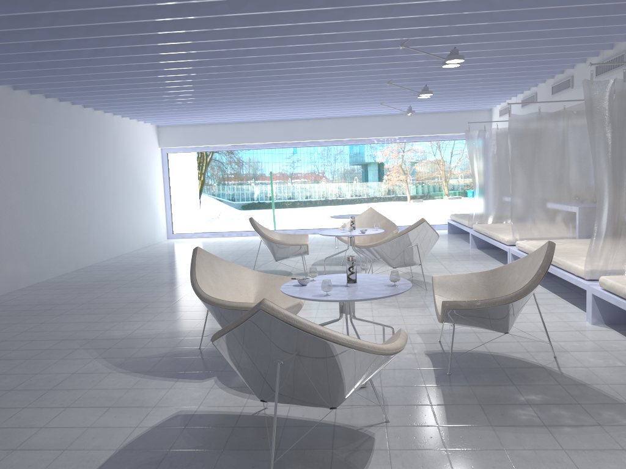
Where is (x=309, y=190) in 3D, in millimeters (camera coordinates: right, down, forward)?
(-82, -1072, 13301)

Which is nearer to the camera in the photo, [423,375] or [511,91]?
[423,375]

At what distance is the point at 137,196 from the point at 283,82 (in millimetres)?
4611

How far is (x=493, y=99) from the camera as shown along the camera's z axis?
31.7ft

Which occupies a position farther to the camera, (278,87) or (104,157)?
(104,157)

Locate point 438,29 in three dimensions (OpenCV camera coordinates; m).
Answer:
(1.14, -1.87, 4.94)

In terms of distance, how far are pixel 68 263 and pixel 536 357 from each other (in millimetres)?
6660

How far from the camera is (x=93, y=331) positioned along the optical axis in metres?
4.59

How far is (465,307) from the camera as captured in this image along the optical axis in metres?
3.10

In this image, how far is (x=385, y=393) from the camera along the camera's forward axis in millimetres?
3026

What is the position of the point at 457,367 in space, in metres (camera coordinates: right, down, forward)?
(0.90, 0.83, 3.38)

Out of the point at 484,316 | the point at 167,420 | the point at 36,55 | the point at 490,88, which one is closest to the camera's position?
the point at 167,420

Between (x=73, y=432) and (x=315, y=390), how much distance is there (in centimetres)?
132

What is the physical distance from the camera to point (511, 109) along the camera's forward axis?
9.61m

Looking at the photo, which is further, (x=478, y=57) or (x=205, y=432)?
(x=478, y=57)

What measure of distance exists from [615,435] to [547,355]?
1.11 meters

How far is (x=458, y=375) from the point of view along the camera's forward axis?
10.7 feet

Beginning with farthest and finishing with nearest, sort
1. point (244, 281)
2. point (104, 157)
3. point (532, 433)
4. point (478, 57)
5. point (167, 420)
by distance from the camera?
point (104, 157) → point (478, 57) → point (244, 281) → point (167, 420) → point (532, 433)

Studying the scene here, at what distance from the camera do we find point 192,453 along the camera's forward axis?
8.02 feet

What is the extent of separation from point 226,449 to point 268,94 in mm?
6210

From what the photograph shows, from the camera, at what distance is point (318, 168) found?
43.4 feet

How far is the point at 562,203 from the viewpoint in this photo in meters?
6.31

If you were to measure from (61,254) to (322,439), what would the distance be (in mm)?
6355
